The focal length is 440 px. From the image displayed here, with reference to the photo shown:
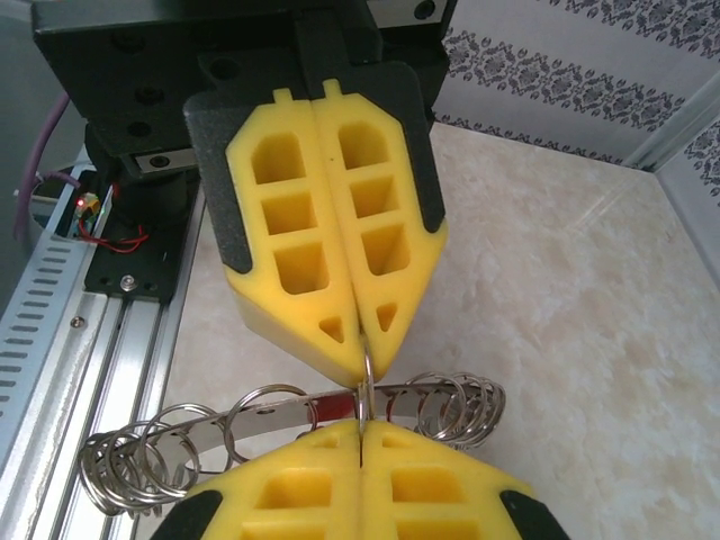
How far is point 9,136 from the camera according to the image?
42.8 cm

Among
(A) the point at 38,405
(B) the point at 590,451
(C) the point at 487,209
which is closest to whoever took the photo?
(A) the point at 38,405

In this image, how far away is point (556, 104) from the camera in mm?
718

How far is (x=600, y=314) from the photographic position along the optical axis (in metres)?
0.533

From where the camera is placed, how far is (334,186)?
97mm

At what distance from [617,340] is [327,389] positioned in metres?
0.358

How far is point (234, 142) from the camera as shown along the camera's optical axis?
0.091 meters

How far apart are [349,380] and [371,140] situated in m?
0.056

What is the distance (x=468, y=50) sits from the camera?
636 millimetres

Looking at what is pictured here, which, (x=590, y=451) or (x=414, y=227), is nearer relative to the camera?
(x=414, y=227)

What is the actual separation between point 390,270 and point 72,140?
18.66 inches

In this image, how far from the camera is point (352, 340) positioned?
3.81 inches

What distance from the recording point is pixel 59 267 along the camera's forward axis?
1.225 feet

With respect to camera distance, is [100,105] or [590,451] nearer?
[100,105]

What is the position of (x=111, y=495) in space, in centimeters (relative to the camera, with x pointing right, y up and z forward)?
(-7.0, -6.2, 12.3)

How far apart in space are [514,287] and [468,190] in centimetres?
15.0

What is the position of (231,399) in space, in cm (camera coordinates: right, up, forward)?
(-10.4, -10.1, 35.7)
